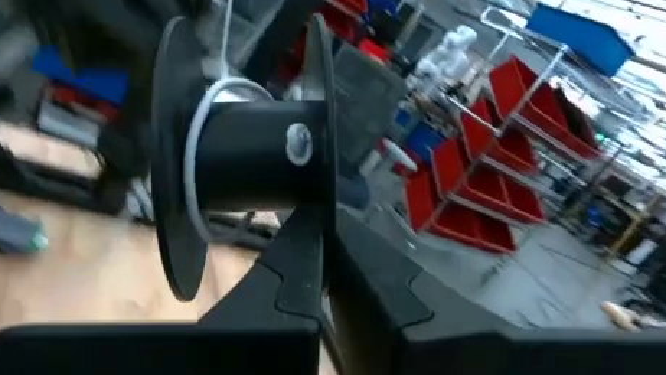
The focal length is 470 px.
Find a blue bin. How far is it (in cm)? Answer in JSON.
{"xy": [590, 36], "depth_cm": 272.4}
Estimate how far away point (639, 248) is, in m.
4.500
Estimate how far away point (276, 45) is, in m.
4.671
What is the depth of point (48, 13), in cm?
21.6
